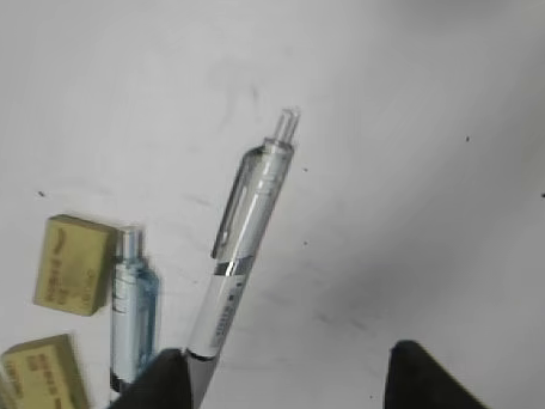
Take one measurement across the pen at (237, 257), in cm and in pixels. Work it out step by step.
Real span ≈ 1.5 cm
Edge pixels: (213, 249), (252, 263)
Span in the image = √((252 − 213)² + (263 − 249)²) = 41 px
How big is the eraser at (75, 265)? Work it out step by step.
Real span ≈ 3.2 cm
Edge pixels: (68, 311), (83, 221)
Span in the image = √((83 − 68)² + (311 − 221)²) = 91 px
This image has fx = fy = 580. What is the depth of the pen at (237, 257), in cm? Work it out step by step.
Distance = focal length × real span / span in the image = 580 × 1.5 / 41 = 21.2 cm
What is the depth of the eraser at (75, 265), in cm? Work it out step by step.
Distance = focal length × real span / span in the image = 580 × 3.2 / 91 = 20.4 cm
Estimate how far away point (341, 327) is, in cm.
22.1
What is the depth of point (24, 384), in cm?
21.3
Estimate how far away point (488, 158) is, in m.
0.21
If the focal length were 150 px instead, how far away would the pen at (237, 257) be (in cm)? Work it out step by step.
Distance = focal length × real span / span in the image = 150 × 1.5 / 41 = 5.5 cm
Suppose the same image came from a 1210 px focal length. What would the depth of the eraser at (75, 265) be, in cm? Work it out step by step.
Distance = focal length × real span / span in the image = 1210 × 3.2 / 91 = 42.5 cm
